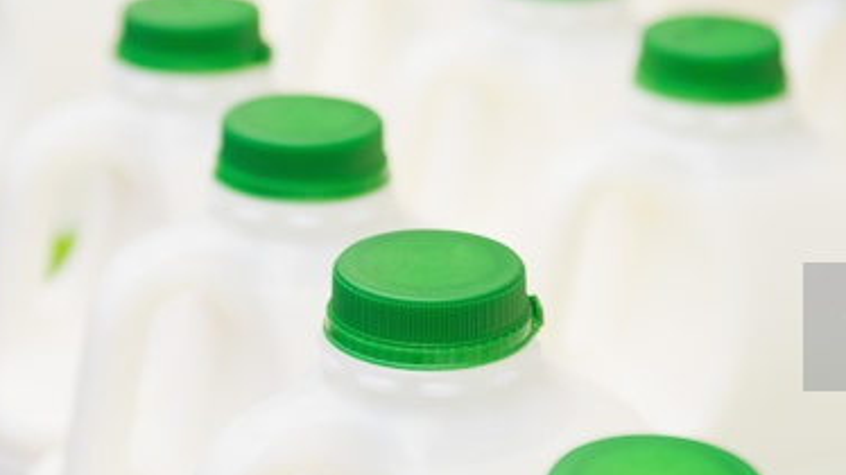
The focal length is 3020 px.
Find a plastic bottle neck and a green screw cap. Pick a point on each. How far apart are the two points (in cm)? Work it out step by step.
Plastic bottle neck: at (428, 381), depth ≈ 60.9 cm
Green screw cap: at (430, 301), depth ≈ 60.8 cm
Offset across the image ≈ 1.6 cm
Depth offset = 60.9 - 60.8 = 0.1 cm
Total distance = √(offset across the image² + depth offset²) = √(1.6² + 0.1²) = 1.6 cm
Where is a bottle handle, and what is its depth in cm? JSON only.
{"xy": [41, 216], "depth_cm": 77.0}
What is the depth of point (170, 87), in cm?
75.6
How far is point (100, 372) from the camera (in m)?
0.674
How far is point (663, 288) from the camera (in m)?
0.711
